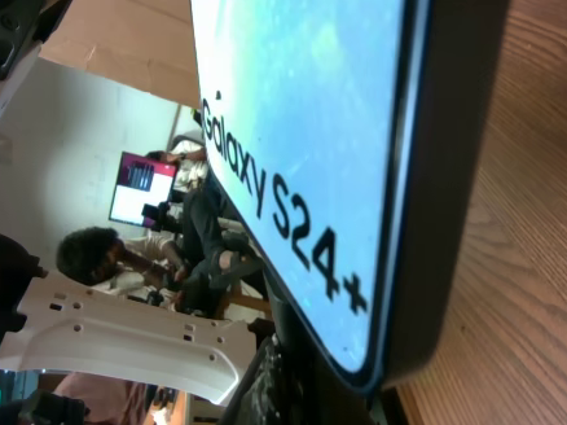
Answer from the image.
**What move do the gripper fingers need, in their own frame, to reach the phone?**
Shift 0.1 in to the right, 2.7 in up and 1.4 in back.

